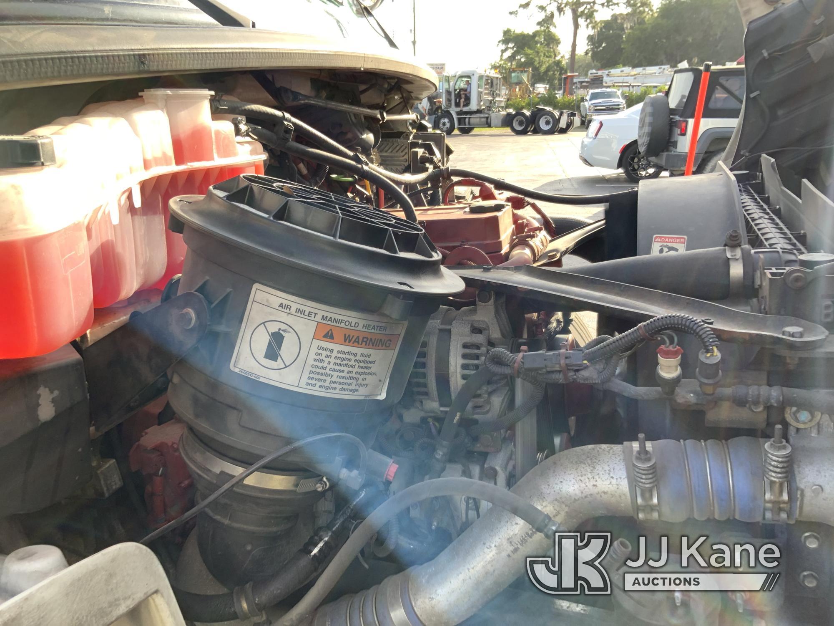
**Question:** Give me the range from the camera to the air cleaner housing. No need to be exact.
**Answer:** The camera is 124 centimetres from the air cleaner housing.

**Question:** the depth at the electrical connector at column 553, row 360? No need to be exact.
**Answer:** About 129 centimetres from the camera.

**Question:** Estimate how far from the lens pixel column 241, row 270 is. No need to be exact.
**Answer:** I'd estimate 125 centimetres.

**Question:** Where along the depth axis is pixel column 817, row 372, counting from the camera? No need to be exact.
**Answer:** Roughly 125 centimetres from the viewpoint.

